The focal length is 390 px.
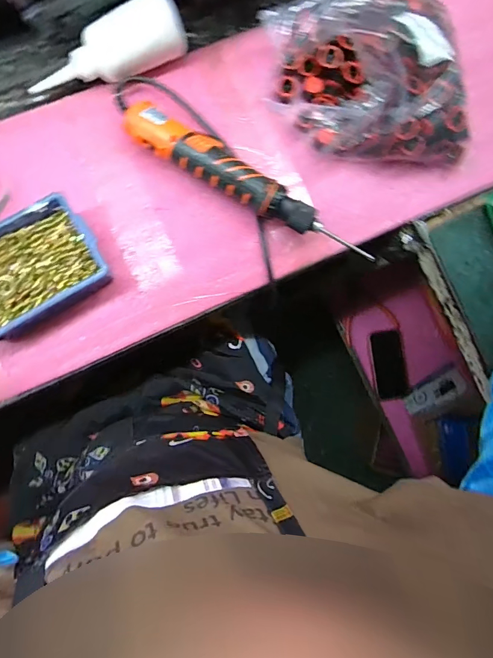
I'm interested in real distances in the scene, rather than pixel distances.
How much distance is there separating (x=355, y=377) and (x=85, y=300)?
67.6 centimetres

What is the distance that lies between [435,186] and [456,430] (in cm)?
57.1

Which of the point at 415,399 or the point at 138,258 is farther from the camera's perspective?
the point at 415,399

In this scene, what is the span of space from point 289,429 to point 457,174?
40.5 centimetres

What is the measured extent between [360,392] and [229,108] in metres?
0.72

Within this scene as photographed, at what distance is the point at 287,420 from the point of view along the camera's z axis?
60.6 cm

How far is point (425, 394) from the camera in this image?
2.933ft

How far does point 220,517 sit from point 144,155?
37.7cm

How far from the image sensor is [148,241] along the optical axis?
1.444 feet

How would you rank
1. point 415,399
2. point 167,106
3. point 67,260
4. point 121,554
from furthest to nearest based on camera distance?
point 415,399, point 167,106, point 67,260, point 121,554

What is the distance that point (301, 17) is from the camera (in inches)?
16.18

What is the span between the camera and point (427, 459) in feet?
2.95

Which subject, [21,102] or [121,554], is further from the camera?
[21,102]

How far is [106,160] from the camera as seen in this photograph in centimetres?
43.8

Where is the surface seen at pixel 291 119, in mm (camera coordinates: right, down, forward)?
(52, -245, 456)

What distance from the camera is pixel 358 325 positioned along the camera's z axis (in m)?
0.88

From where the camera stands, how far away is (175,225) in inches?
17.28

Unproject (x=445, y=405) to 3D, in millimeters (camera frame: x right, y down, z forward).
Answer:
(436, 168, 876)

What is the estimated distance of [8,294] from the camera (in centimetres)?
39.1

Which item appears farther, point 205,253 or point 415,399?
point 415,399

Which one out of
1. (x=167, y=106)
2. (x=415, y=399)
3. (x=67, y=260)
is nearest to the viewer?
(x=67, y=260)

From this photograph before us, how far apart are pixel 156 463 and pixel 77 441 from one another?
1.033 feet

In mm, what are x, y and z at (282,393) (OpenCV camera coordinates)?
(52, 96, 595)
